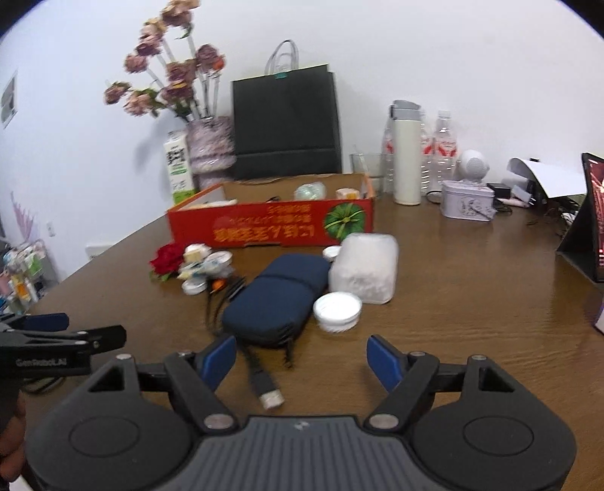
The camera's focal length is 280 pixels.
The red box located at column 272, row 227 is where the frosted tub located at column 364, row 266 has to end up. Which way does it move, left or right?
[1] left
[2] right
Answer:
[1] left
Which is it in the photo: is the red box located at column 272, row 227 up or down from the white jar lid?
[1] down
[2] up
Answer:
[2] up
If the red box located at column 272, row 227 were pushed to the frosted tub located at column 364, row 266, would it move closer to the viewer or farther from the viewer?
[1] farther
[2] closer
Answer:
[2] closer
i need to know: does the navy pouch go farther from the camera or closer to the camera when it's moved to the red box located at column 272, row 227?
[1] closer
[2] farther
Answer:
[2] farther
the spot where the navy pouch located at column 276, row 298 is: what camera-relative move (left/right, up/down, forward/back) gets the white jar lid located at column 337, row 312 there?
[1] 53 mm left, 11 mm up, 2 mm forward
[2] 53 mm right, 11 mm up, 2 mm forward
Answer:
[1] 53 mm left, 11 mm up, 2 mm forward
